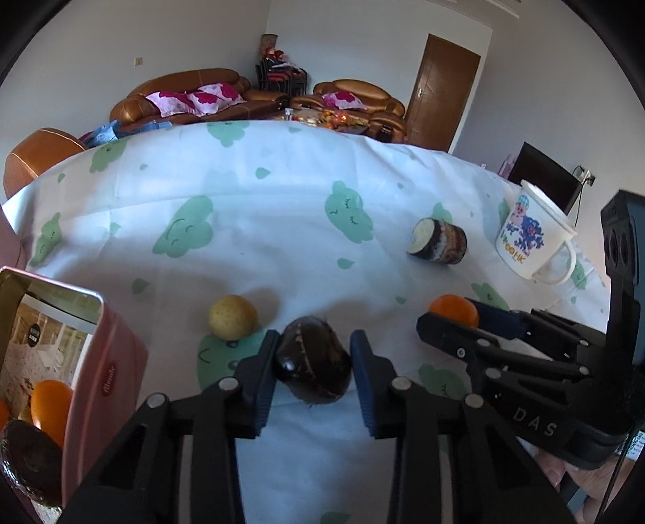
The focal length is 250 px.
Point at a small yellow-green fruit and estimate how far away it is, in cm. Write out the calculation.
Location: (231, 315)
Edges: (233, 294), (233, 340)
Apparent size = 340 - 294 = 46 px
Physical size ≈ 2.4 cm
Distance = focal length × physical size / apparent size = 250 × 2.4 / 46 = 13.0 cm
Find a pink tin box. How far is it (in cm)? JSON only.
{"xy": [111, 353], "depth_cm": 7.6}
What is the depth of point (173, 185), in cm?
18.3
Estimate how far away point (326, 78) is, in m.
2.95
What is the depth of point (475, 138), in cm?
252.5
